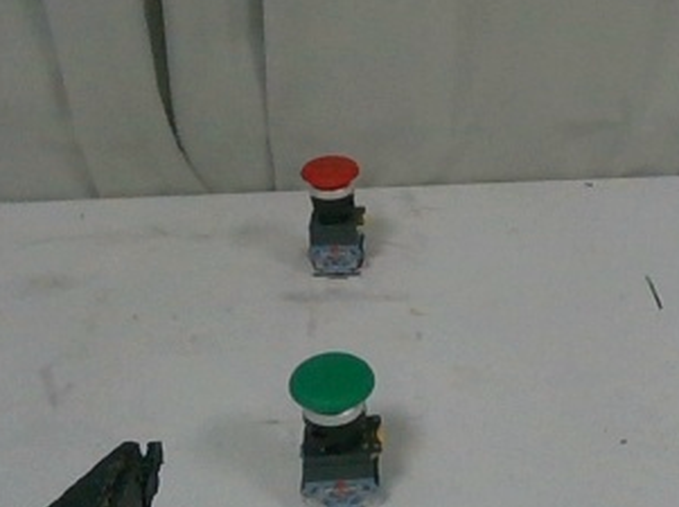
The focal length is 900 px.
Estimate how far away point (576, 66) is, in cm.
65.2
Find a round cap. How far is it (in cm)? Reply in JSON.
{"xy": [332, 381], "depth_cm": 40.1}
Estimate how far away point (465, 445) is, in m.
0.472
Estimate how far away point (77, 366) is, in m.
0.536
